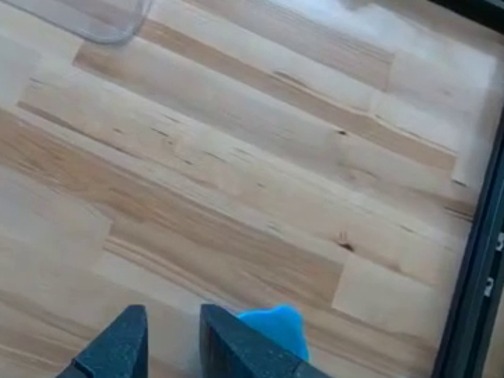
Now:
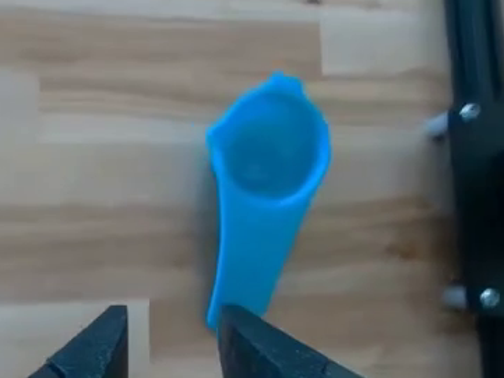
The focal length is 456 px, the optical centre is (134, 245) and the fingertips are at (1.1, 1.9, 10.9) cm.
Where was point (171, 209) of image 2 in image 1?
[166, 365]
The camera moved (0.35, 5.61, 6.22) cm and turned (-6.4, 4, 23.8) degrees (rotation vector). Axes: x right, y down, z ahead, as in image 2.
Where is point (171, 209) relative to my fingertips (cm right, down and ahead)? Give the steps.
Same point in image 1: (166, 365)
Lens distortion: small
Without the rotation = (166, 365) rotated by (6.4, -4, -23.8) degrees = (169, 297)
Parallax in y = 297 - 209 = 88 px
Pixels from centre = 297 - 245 = 52 px
Depth = (focal length * move down - pixels from centre * move ahead) / parallax = (456 * 5.61 - 52 * 6.22) / 88 = (2558.16 - 323.44) / 88 = 2234.72 / 88 = 25.4 cm
Right of the camera = (x - centre x) * depth / focal length = (171 - 134) * 25.4 / 456 = 2.1 cm
Down from the camera = (y - centre y) * depth / focal length = (209 - 245) * 25.4 / 456 = -2.0 cm
Offset = (right, down, depth) - fingertips = (2.1, -2.0, 25.4) - (1.1, 1.9, 10.9) = (1.0, -3.9, 14.5) cm
Between the fingers? no
